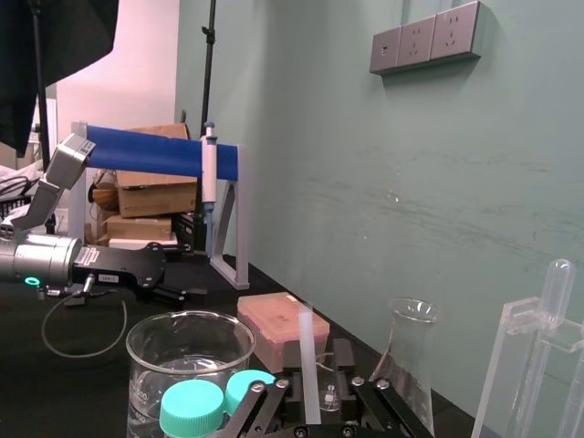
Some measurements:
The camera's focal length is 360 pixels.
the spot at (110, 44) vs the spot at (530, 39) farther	the spot at (110, 44)
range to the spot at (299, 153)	117.6 cm
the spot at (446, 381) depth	72.4 cm
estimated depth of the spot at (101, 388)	37.8 cm
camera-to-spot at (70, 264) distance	38.9 cm
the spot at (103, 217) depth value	207.7 cm
